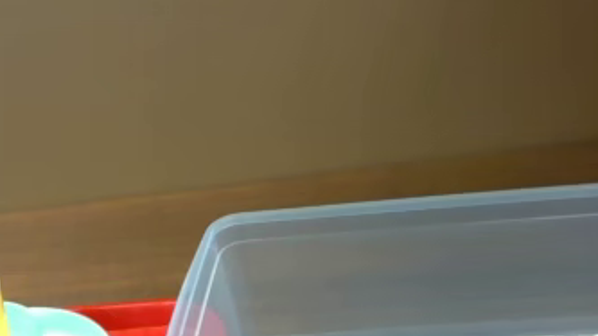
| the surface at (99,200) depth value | 0.62 meters |
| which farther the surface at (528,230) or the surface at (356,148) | the surface at (356,148) |
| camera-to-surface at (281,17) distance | 0.56 meters |
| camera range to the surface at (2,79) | 0.56 meters |
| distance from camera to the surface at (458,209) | 0.32 meters |
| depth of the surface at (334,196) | 0.58 meters |
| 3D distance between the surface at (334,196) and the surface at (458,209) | 0.26 meters |
